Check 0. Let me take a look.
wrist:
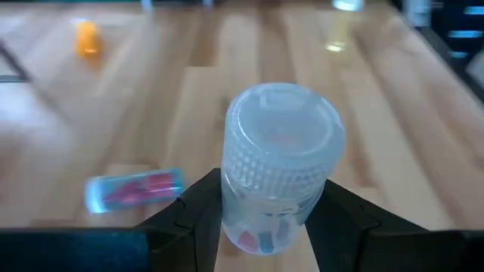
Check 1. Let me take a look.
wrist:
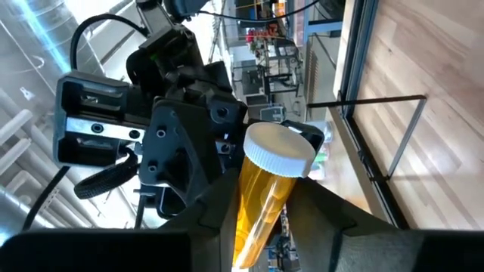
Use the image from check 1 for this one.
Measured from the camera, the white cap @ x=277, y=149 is 8 cm away.
